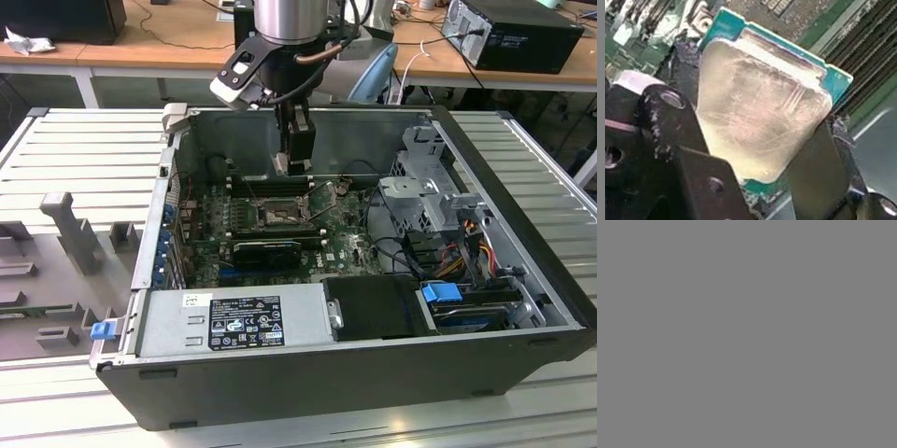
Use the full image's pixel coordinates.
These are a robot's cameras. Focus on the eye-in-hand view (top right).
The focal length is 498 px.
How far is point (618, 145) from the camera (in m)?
0.106
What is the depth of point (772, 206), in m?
0.343
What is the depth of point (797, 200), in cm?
14.5
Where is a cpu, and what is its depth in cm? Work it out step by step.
Position in the image: (761, 107)
Edges: (698, 68), (810, 135)
Size in pixels = √((810 − 698)² + (135 − 68)²) = 131 px
True size ≈ 4.0 cm
Depth = focal length × true size / size in pixels = 498 × 4.0 / 131 = 15.2 cm
